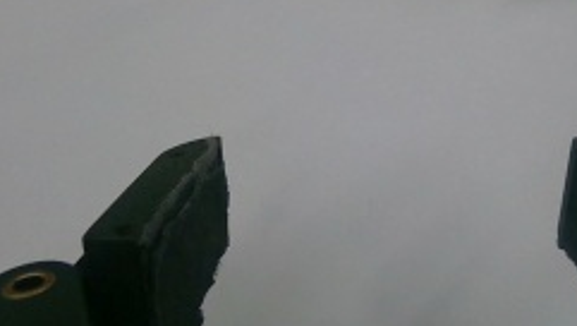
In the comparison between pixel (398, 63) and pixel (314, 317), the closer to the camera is pixel (314, 317).
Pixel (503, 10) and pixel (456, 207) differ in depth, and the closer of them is pixel (456, 207).
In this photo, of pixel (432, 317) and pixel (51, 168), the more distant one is pixel (51, 168).
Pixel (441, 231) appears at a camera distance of 0.201 m.
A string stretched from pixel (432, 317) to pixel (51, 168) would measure 0.166 m.
